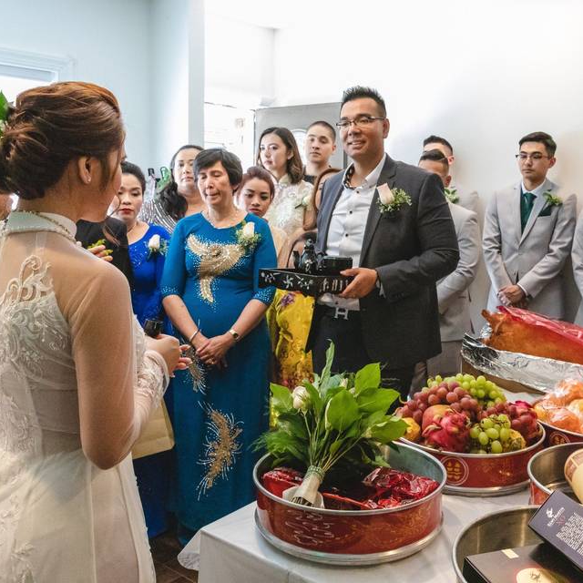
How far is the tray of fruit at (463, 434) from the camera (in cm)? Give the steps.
Opposite edges: (404, 436), (545, 436)
True span ≈ 30.1 cm
Span in the image = 545 - 404 = 141 px
Focal length ≈ 630 px
Depth = focal length * true span / span in the image = 630 * 30.1 / 141 = 134.5 cm
